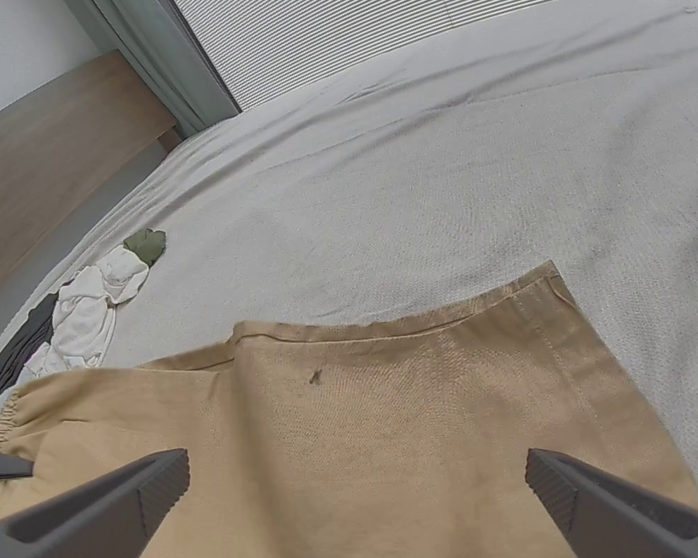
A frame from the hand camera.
direct distance the spot at pixel <41, 175>–the spot at pixel <20, 284> (centimetres):
33
direct distance the spot at pixel <525, 255>–the spot at pixel <175, 210> (centimetres):
63
direct distance the spot at pixel <181, 239>–the spot at pixel <353, 284> (centimetres):
37
the spot at pixel <353, 284> distance to camera (centimetres):
26
the spot at pixel <41, 175> z distance from camera (centimetres):
87
